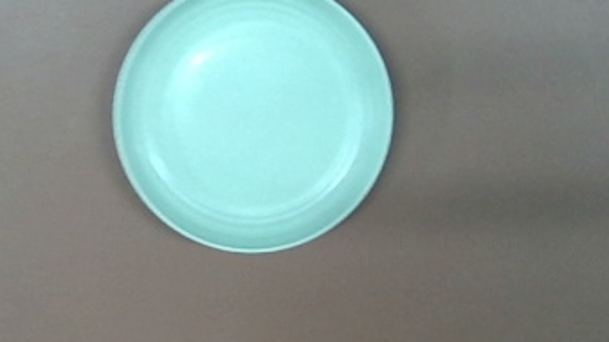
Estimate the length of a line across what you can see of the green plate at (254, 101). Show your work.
Physical span ≈ 20.1 cm
Edge pixels: (114, 114), (391, 114)
Apparent span = 391 - 114 = 277 px
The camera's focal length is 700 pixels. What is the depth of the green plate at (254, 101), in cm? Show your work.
Distance from the camera = focal length × physical span / apparent span = 700 × 20.1 / 277 = 50.8 cm
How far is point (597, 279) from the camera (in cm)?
55.5
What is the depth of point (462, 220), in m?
0.546
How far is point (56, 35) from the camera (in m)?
0.520
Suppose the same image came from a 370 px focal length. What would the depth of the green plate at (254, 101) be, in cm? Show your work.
Distance from the camera = focal length × physical span / apparent span = 370 × 20.1 / 277 = 26.8 cm
